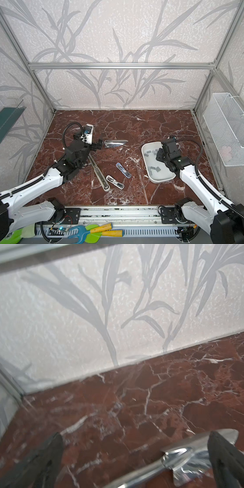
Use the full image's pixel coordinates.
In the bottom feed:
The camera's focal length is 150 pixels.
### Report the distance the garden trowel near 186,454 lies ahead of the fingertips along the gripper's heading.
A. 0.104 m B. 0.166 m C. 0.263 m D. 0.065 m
A. 0.104 m

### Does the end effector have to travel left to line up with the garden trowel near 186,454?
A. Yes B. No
B. No

